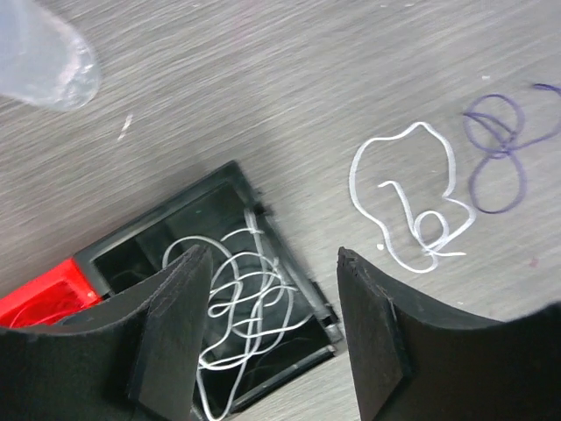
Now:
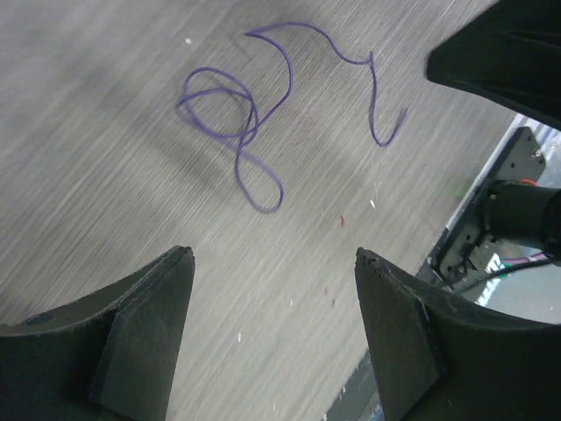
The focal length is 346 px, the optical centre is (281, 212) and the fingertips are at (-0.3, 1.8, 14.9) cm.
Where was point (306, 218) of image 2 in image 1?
[505, 242]
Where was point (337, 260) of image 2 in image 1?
[513, 292]
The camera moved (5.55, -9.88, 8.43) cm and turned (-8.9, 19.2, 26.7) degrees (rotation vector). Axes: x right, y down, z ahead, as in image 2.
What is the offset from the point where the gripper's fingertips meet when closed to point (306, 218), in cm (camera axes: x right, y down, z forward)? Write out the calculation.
Same point in image 1: (505, 242)
Lens distortion: small
Without the rotation = (505, 242) rotated by (8.9, -19.2, -26.7) degrees = (351, 122)
Shift in y = 122 - 218 = -96 px
Pixels from centre = 122 - 212 = -90 px
Depth = (focal length * move down - pixels from centre * move ahead) / shift = (346 * (-9.88) - (-90) * 8.43) / (-96) = (-3418.48 - (-758.7)) / (-96) = -2659.78 / (-96) = 27.7 cm
Right of the camera = (x - centre x) * depth / focal length = (306 - 281) * 27.7 / 346 = 2.0 cm
Down from the camera = (y - centre y) * depth / focal length = (218 - 212) * 27.7 / 346 = 0.5 cm
From the fingertips = (right, down, depth) - fingertips = (2.0, 0.5, 27.7) - (-0.3, 1.8, 14.9) = (2.3, -1.3, 12.8) cm
Between the fingers? no
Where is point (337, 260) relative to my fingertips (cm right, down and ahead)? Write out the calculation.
Same point in image 1: (513, 292)
Lens distortion: small
Without the rotation = (513, 292) rotated by (8.9, -19.2, -26.7) degrees = (372, 160)
Shift in y = 160 - 260 = -100 px
Pixels from centre = 160 - 212 = -52 px
Depth = (focal length * move down - pixels from centre * move ahead) / shift = (346 * (-9.88) - (-52) * 8.43) / (-100) = (-3418.48 - (-438.36)) / (-100) = -2980.12 / (-100) = 29.8 cm
Right of the camera = (x - centre x) * depth / focal length = (337 - 281) * 29.8 / 346 = 4.8 cm
Down from the camera = (y - centre y) * depth / focal length = (260 - 212) * 29.8 / 346 = 4.1 cm
From the fingertips = (right, down, depth) - fingertips = (4.8, 4.1, 29.8) - (-0.3, 1.8, 14.9) = (5.1, 2.3, 14.9) cm
Between the fingers? no
